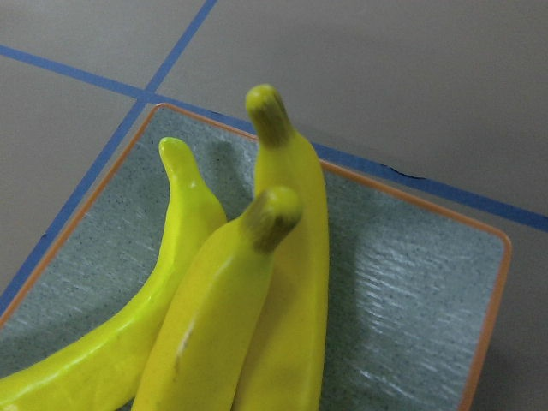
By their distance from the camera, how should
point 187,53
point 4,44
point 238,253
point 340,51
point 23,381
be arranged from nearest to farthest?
point 238,253 < point 23,381 < point 340,51 < point 187,53 < point 4,44

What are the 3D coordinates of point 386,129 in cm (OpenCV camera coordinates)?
(8.1, -5.6, 28.8)

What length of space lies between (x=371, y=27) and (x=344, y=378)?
278 millimetres

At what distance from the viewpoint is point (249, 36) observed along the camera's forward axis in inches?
13.50

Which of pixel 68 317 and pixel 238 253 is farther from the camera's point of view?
pixel 68 317

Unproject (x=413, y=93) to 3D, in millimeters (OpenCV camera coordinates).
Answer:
(105, -85, 298)

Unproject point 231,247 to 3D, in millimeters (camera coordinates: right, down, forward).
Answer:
(-16, 15, 147)

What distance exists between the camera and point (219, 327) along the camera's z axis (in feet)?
0.455

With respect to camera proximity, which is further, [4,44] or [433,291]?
[4,44]

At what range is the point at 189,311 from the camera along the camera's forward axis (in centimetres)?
14.1

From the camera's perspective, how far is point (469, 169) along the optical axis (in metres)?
0.267

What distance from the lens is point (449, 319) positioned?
0.176m

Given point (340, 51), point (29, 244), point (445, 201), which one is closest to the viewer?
point (445, 201)

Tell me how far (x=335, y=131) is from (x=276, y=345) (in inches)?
7.23

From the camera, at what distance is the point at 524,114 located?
0.279 meters

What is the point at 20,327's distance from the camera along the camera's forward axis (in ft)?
0.660

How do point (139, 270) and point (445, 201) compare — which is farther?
point (445, 201)

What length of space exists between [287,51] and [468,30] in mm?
145

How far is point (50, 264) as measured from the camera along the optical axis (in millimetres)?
212

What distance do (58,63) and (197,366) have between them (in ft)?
1.101

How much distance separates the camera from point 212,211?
0.673ft

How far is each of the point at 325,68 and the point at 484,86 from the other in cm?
11.9
